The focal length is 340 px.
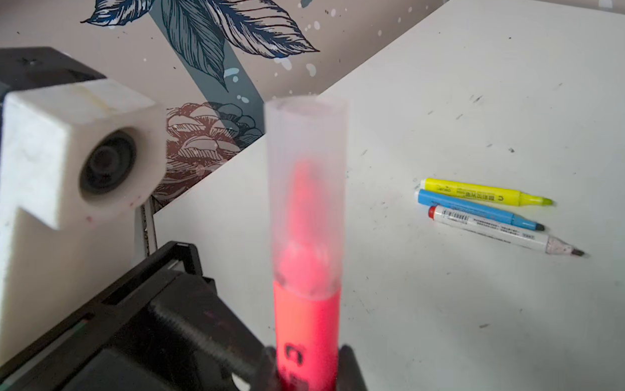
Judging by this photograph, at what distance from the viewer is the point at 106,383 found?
0.320 ft

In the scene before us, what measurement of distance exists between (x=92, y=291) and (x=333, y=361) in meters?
0.095

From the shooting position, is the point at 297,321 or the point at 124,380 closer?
the point at 297,321

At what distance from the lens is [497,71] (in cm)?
46.6

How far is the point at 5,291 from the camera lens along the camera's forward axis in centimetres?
9.2

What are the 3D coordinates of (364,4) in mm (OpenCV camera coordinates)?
(101, -345, 628)

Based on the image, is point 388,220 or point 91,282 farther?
point 388,220

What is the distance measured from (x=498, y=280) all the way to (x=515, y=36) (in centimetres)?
37.2

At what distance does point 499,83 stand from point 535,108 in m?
0.065

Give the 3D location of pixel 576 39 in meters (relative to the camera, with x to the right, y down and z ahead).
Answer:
(0.354, -0.197, 0.445)

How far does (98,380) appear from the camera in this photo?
0.321 ft

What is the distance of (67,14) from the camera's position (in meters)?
0.445

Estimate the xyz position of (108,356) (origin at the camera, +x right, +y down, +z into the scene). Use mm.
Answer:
(-61, 44, 103)

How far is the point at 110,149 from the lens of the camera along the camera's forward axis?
0.285 feet

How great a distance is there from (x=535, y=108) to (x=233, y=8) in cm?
46.1

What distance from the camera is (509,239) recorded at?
32.2 centimetres

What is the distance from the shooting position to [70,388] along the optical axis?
95mm

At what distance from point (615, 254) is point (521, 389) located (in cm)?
13.5

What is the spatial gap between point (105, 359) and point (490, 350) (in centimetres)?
28.5

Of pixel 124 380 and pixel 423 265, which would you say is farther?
pixel 423 265

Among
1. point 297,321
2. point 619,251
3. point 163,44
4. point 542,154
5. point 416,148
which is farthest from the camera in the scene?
point 163,44

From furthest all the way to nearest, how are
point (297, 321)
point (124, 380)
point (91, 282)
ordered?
point (91, 282)
point (124, 380)
point (297, 321)

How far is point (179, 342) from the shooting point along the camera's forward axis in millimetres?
118
